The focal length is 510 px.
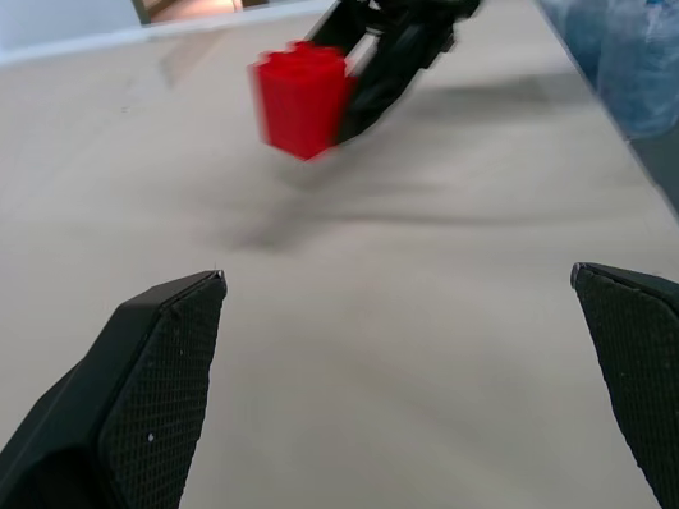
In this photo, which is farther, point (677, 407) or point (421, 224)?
point (421, 224)

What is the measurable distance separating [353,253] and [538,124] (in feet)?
0.50

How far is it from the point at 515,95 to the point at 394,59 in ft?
0.45

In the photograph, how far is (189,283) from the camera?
0.09 meters

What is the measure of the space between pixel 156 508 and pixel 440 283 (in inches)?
6.03

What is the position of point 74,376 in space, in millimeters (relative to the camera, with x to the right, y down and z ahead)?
(-34, 16, 64)

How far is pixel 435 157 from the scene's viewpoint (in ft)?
0.93

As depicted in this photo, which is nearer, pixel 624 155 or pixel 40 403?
pixel 40 403

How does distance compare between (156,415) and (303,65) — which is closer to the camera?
(156,415)

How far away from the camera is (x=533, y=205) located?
23.6cm

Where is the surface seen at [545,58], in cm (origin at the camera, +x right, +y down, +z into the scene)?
(15.4, -14.7, 37.1)

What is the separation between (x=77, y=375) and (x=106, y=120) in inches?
16.82

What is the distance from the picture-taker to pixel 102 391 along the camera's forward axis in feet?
0.20

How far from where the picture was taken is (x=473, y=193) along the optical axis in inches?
9.88

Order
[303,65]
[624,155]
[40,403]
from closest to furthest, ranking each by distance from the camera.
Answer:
[40,403]
[303,65]
[624,155]

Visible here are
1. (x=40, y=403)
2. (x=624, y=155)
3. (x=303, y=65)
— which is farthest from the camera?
(x=624, y=155)

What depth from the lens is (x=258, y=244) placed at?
0.25 m

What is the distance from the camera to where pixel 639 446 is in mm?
77

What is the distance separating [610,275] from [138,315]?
0.08 meters

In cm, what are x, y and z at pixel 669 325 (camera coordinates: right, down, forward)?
(4.7, 1.0, 7.0)

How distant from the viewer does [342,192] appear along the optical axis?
0.27 metres

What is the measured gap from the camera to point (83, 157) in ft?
1.24
